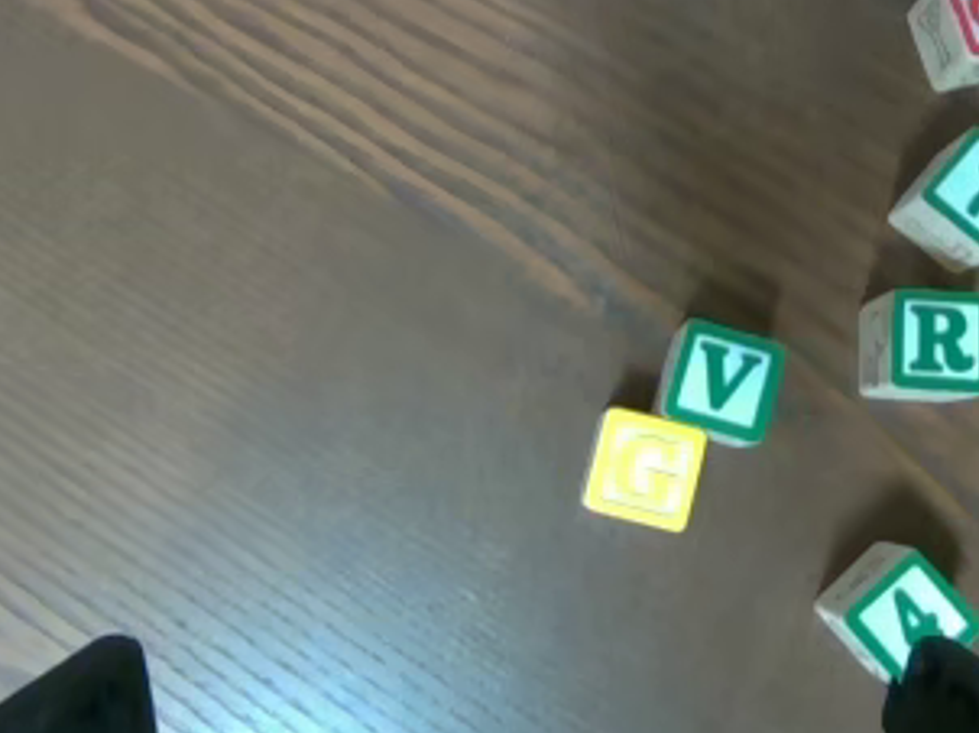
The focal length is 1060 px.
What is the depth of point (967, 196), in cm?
31.3
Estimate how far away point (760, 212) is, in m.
0.34
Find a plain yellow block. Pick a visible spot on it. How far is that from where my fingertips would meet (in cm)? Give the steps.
Where the fingertips would meet: at (502, 698), depth ≈ 9.5 cm
Plain yellow block: at (646, 452), depth ≈ 30.4 cm
Ahead = object depth - fingertip depth = 30.4 - 9.5 = 20.9 cm
Right of the fingertips ≈ 3.9 cm
Down from the fingertips ≈ 0.3 cm
Total distance = √(ahead² + right² + down²) = √(20.9² + 3.9² + 0.3²) = 21.3 cm
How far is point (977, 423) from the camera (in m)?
0.33
